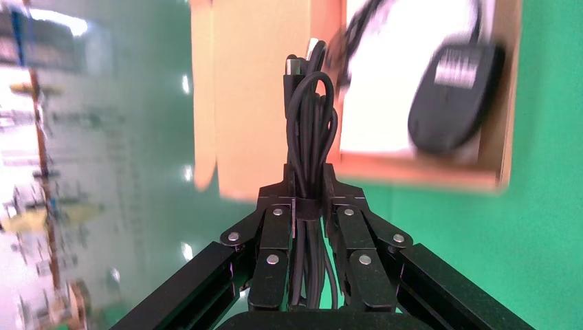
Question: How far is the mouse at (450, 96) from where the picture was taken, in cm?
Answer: 24.5 centimeters

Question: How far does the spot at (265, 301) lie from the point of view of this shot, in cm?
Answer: 7.9 centimeters

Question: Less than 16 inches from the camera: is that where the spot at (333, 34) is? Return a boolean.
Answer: true

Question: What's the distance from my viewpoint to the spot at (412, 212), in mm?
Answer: 298 millimeters

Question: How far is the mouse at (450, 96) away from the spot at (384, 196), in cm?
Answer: 11.8 centimeters

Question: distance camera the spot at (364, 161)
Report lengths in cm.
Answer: 31.7 centimeters

